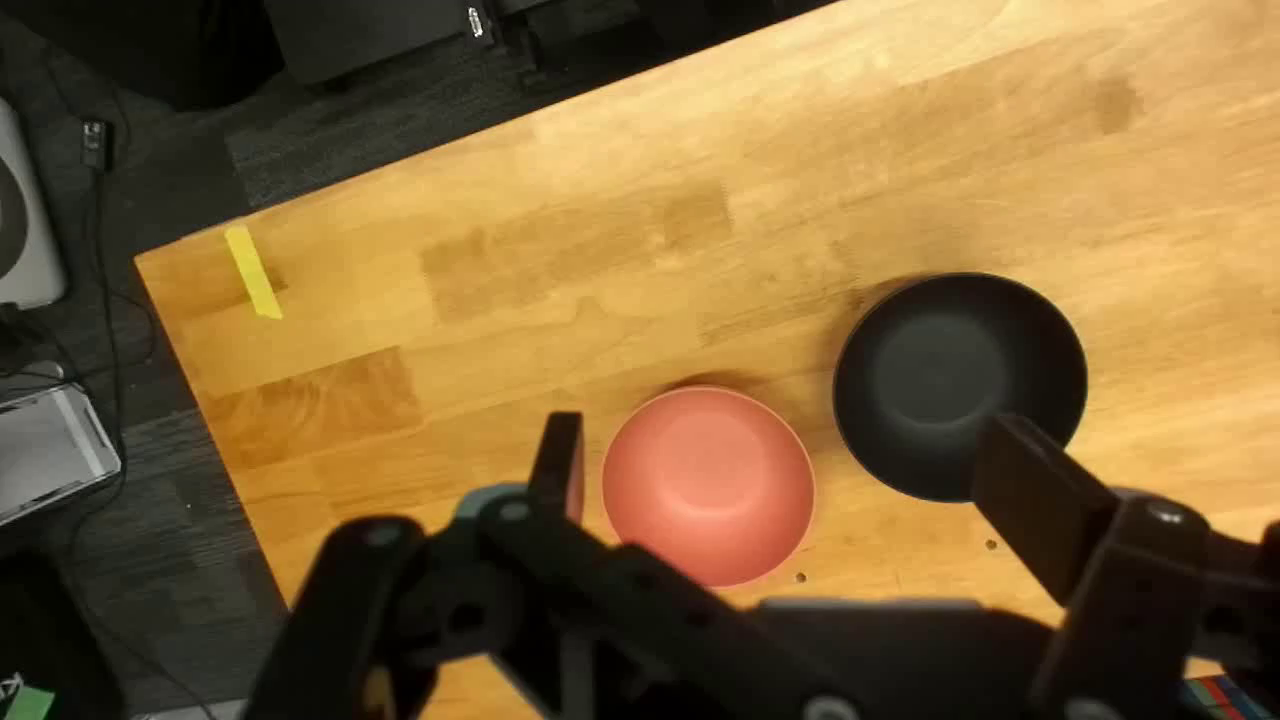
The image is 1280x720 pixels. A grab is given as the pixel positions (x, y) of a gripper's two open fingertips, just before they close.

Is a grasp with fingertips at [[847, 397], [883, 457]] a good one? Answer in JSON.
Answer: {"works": false, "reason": "too_narrow"}

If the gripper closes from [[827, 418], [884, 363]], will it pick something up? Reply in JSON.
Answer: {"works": false, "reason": "slips"}

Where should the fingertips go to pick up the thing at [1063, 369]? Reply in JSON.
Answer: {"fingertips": [[991, 347], [1064, 300]]}

